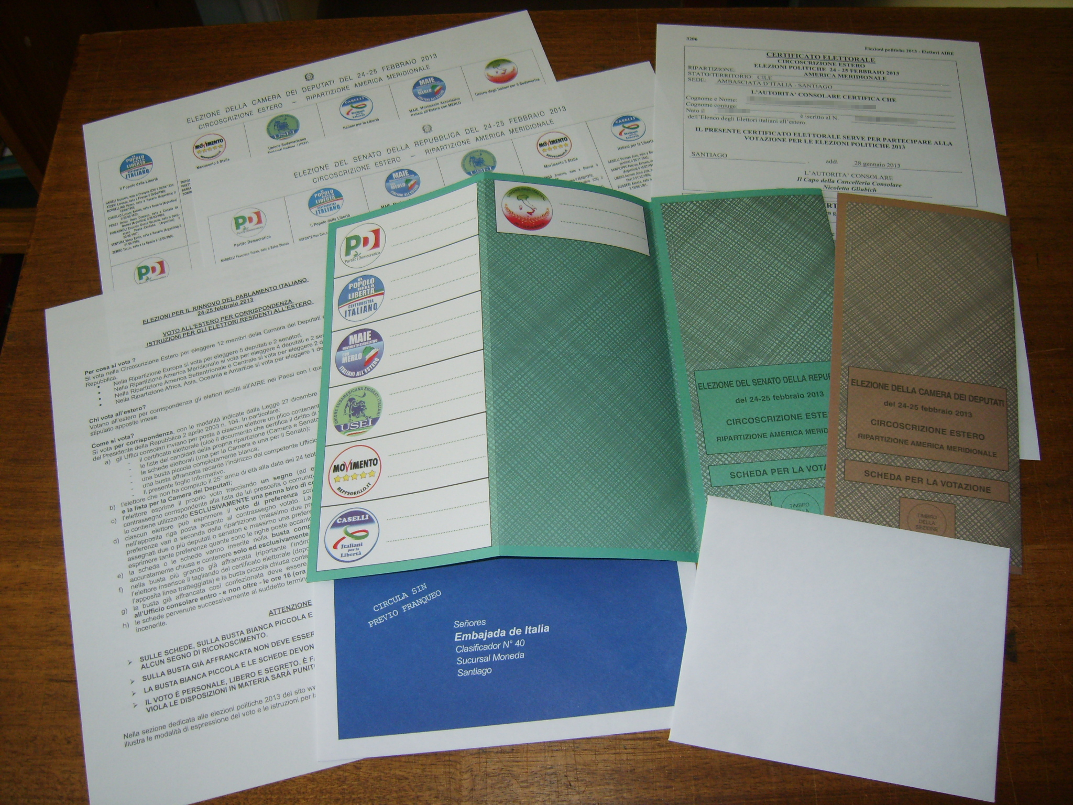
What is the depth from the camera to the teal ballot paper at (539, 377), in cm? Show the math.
Opposite edges: (324, 370), (830, 370)
Real size across the line of sight: about 27.5 cm
Apparent size = 830 - 324 = 506 px
Focal length: about 1090 px
Depth = focal length * real size / apparent size = 1090 * 27.5 / 506 = 59.2 cm
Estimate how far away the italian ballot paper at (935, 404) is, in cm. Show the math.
Opposite edges: (925, 204), (925, 532)
Real size across the line of sight: about 18.1 cm
Apparent size = 532 - 204 = 328 px
Depth = focal length * real size / apparent size = 1090 * 18.1 / 328 = 60.1 cm
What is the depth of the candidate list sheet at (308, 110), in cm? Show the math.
Opposite edges: (93, 210), (553, 80)
Real size across the line of sight: about 29.4 cm
Apparent size = sqrt((553 - 93)^2 + (210 - 80)^2) = 478 px
Depth = focal length * real size / apparent size = 1090 * 29.4 / 478 = 67.0 cm
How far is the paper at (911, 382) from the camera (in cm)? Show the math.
Opposite edges: (923, 202), (923, 531)
Real size across the line of sight: about 18.1 cm
Apparent size = 531 - 202 = 329 px
Depth = focal length * real size / apparent size = 1090 * 18.1 / 329 = 60.0 cm
